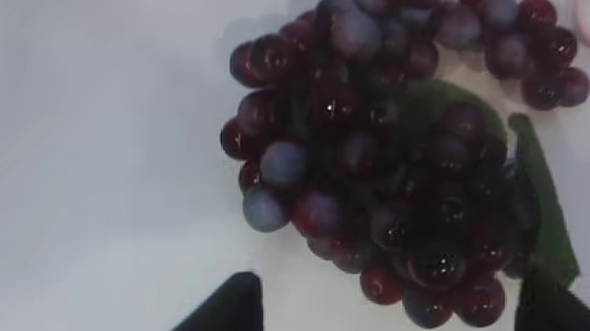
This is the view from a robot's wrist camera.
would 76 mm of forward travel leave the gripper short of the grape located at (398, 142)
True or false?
true
